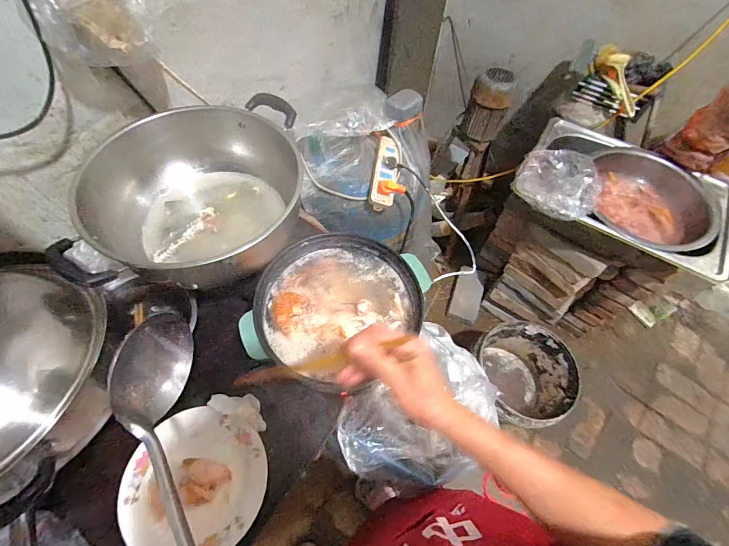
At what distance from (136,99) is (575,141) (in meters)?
1.045

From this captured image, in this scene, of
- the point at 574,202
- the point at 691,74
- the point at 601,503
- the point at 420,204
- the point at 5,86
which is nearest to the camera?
the point at 601,503

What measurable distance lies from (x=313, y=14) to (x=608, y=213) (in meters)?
0.952

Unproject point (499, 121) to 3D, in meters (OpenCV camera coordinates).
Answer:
(0.466, -0.522, 1.210)

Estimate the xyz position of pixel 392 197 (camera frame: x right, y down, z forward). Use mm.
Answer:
(66, -177, 823)

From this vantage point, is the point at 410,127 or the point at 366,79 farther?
the point at 366,79

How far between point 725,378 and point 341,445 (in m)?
1.740

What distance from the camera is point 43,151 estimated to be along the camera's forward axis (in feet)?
1.809

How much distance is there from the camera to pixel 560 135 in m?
1.034

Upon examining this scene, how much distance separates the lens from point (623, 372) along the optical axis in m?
1.441

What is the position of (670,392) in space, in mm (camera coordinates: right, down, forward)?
(1204, 470, 1380)

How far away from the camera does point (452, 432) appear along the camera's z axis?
12.83 inches

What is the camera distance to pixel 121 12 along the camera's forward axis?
18.45 inches

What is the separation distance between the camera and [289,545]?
1.663 feet

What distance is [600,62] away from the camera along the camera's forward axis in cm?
103.1

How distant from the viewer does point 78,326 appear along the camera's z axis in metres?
0.446

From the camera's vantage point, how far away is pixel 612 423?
130.2cm

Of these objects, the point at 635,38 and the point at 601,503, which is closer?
the point at 601,503

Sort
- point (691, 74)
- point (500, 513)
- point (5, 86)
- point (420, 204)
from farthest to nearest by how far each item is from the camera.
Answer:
point (691, 74)
point (420, 204)
point (5, 86)
point (500, 513)

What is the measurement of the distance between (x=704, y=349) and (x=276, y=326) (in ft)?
6.079

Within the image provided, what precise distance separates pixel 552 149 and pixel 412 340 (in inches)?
35.77

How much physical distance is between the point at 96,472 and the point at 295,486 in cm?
28.5

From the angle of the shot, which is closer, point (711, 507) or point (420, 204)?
point (420, 204)
